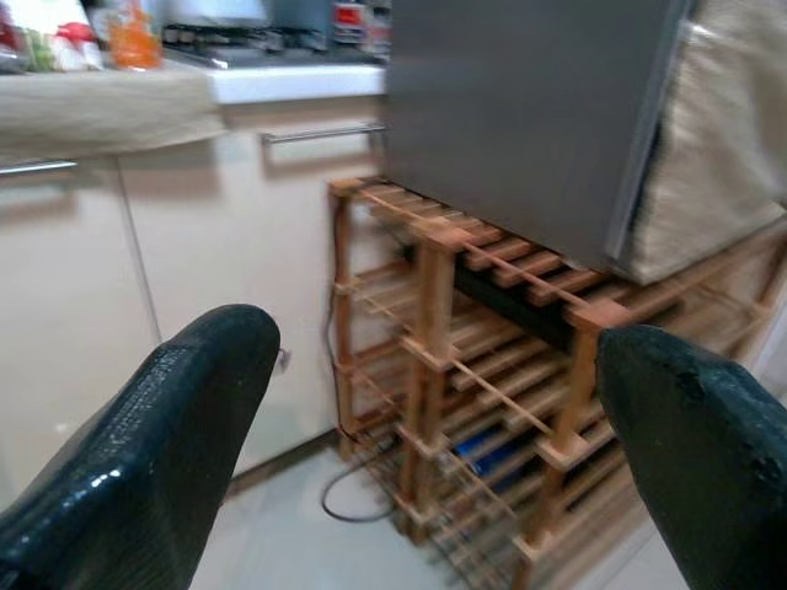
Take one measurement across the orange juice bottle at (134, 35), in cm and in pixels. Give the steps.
True size: about 4.8 cm
Edge pixels: (110, 35), (155, 35)
Size in the image = 155 - 110 = 45 px
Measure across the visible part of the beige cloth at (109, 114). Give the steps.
True size: about 8.3 cm
Edge pixels: (106, 71), (112, 152)
Size in the image = sqrt((112 - 106)^2 + (152 - 71)^2) = 81 px
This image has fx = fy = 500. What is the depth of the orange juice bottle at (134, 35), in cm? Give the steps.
Distance from the camera = focal length * true size / size in the image = 500 * 4.8 / 45 = 53.3 cm
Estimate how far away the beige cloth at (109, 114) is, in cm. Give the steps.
Distance from the camera = focal length * true size / size in the image = 500 * 8.3 / 81 = 51.2 cm
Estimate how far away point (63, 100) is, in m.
0.501
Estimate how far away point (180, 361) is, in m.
0.071
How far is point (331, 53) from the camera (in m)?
0.828
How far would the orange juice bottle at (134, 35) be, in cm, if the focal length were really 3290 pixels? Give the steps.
Distance from the camera = focal length * true size / size in the image = 3290 * 4.8 / 45 = 350.9 cm
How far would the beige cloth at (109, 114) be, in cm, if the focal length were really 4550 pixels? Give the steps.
Distance from the camera = focal length * true size / size in the image = 4550 * 8.3 / 81 = 466.2 cm
